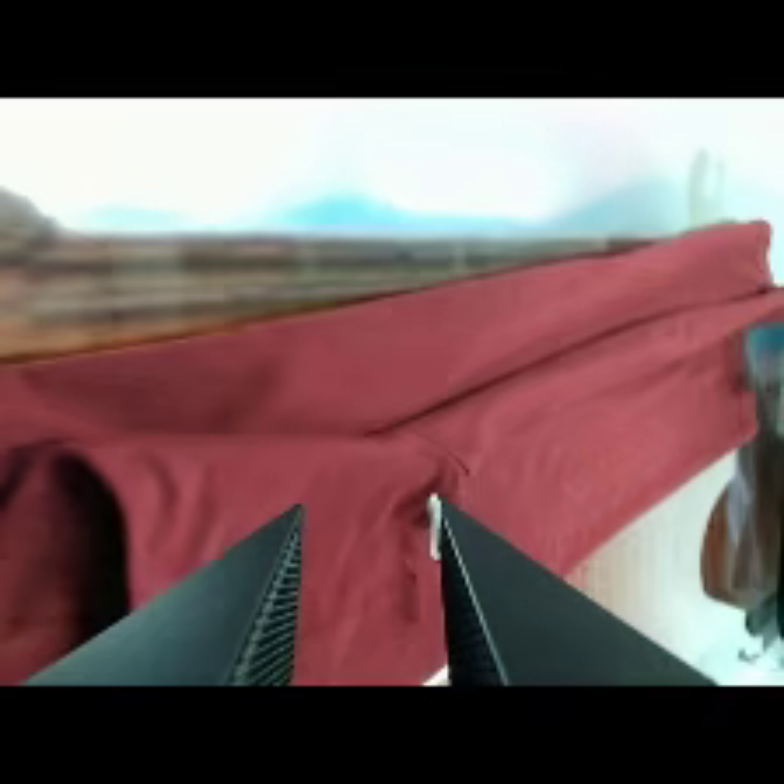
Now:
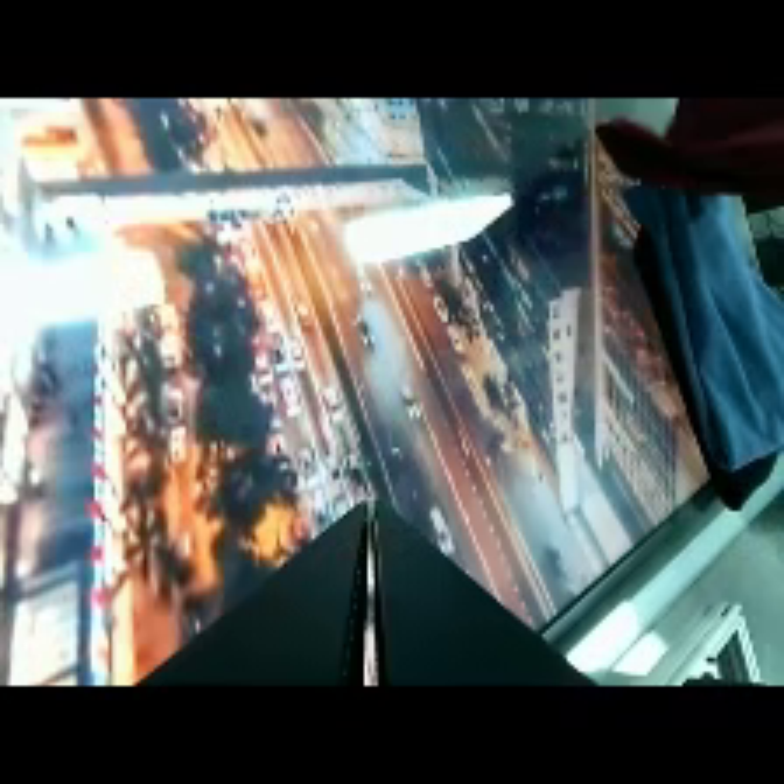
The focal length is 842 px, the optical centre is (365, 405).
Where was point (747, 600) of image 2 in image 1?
out of view
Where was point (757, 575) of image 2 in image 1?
out of view
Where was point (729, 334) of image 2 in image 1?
out of view
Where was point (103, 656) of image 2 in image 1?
out of view
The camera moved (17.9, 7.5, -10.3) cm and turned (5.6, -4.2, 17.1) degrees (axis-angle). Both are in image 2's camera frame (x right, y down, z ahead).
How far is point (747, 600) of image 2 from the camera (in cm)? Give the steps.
Match in image 1: out of view, so can't triangulate
Estimated depth ≈ 102.9 cm
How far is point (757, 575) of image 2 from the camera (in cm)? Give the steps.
Match in image 1: out of view, so can't triangulate
Estimated depth ≈ 105.9 cm
